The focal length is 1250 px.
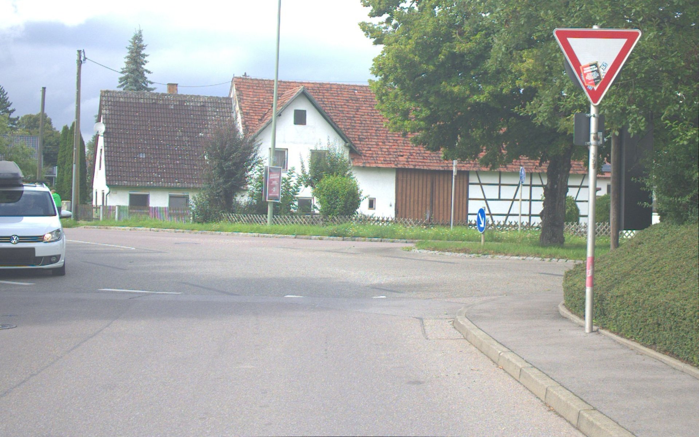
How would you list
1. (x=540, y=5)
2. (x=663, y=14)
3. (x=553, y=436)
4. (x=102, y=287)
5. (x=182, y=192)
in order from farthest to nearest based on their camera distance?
(x=182, y=192) → (x=102, y=287) → (x=540, y=5) → (x=663, y=14) → (x=553, y=436)

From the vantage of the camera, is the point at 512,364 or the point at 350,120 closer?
the point at 512,364

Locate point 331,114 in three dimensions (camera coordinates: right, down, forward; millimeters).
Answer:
(-844, -5390, 67833)

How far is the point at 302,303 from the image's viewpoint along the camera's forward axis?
1693 cm

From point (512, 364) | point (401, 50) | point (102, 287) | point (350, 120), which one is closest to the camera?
point (512, 364)

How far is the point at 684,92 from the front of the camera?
1275 centimetres

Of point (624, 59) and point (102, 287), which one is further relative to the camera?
point (102, 287)

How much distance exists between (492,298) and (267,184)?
3752cm

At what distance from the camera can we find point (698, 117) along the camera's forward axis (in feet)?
42.9

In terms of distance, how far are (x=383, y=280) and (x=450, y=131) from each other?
11868 millimetres

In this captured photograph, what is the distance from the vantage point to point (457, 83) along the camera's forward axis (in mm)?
28984

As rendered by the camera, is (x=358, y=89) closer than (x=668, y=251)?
No

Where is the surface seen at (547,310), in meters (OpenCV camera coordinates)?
(2.36, 1.13, 14.66)

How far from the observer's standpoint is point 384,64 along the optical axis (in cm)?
3054

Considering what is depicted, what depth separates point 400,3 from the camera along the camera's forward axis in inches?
1200

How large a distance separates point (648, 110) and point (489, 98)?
52.6ft

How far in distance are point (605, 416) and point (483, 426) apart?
79cm

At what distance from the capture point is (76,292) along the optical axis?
1857 centimetres

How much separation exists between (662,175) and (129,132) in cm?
5522

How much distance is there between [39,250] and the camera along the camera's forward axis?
21557 mm

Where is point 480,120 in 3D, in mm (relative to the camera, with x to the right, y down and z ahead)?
(3405, -2377, 31889)

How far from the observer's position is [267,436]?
7.91 metres

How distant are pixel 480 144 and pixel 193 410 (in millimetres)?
23103
